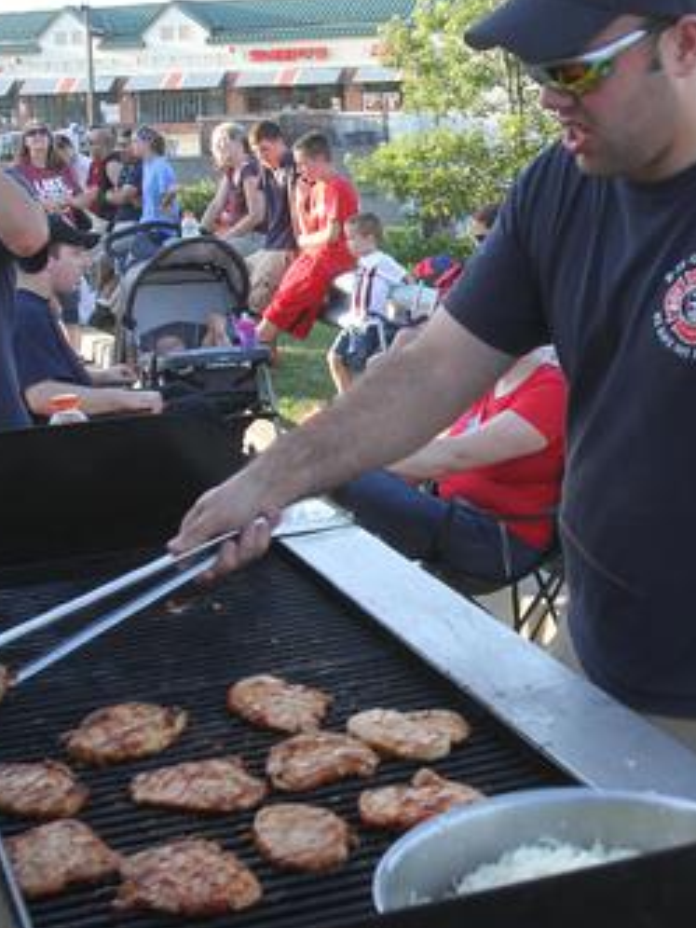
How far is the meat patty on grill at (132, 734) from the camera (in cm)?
228.5
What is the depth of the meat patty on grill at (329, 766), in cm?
213.3
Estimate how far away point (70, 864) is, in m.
1.90
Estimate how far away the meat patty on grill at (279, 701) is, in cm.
234.4
